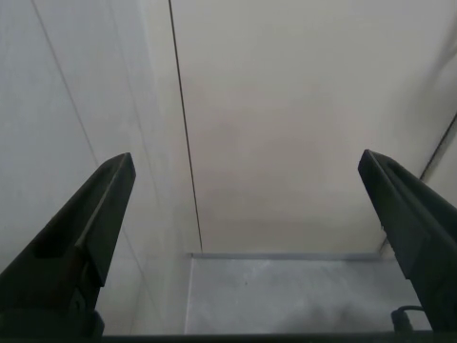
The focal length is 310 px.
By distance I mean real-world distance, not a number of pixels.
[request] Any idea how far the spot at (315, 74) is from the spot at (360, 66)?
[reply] Approximately 5.4 cm.
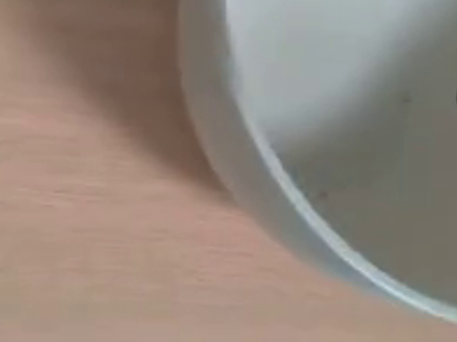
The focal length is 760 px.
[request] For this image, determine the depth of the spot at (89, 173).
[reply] Approximately 20.4 cm.
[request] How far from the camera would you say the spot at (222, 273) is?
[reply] Approximately 22.5 cm.
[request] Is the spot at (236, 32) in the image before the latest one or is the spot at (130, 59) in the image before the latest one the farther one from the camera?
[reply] The spot at (236, 32) in the image before the latest one.
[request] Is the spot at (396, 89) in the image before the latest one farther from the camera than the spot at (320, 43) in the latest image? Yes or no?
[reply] Yes.
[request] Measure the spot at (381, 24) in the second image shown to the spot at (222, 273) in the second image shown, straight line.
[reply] Approximately 9.3 cm.
